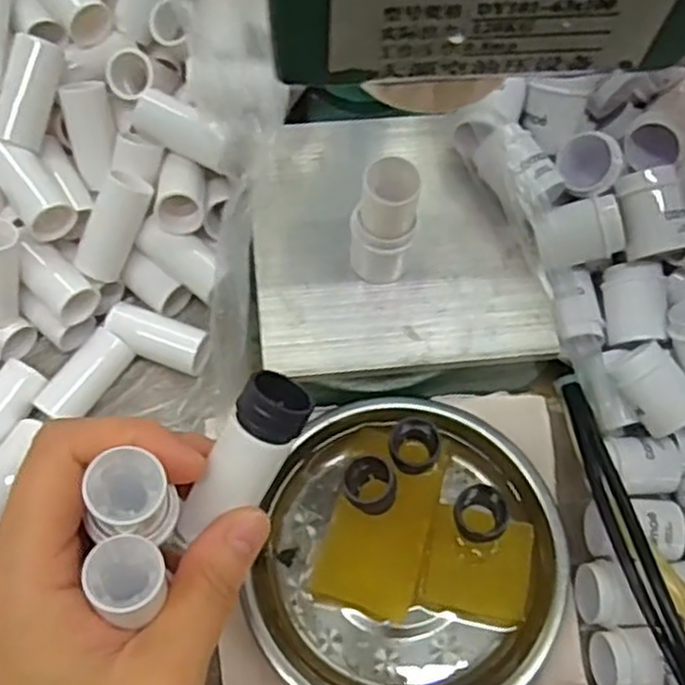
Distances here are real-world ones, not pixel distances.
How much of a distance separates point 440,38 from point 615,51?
0.040 meters

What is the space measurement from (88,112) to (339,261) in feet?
0.438

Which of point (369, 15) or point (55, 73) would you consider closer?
point (369, 15)

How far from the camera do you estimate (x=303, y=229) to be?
0.330 metres

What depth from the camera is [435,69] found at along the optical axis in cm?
16.6

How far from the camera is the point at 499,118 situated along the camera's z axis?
1.053 feet

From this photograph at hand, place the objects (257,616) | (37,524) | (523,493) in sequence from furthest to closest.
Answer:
(523,493) → (257,616) → (37,524)

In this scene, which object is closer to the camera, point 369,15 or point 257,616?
point 369,15

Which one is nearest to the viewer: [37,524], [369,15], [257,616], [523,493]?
[369,15]

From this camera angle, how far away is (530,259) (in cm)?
31.6

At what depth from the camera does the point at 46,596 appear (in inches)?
7.36

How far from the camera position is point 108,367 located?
33.7cm

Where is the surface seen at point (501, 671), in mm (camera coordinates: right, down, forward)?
(62, 129, 288)

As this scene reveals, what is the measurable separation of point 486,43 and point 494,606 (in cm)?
22.5

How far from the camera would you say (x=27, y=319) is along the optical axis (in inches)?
13.46

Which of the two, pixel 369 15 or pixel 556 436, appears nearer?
pixel 369 15

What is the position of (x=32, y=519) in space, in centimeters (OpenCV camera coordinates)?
(-8.0, 4.6, 19.0)

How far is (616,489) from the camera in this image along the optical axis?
0.981 feet

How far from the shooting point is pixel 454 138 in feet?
1.088

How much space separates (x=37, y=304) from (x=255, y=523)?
0.569 feet

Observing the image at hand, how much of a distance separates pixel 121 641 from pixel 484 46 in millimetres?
170

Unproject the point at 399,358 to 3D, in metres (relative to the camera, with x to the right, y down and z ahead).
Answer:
(0.023, 0.007, 0.304)

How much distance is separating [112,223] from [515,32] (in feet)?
0.742
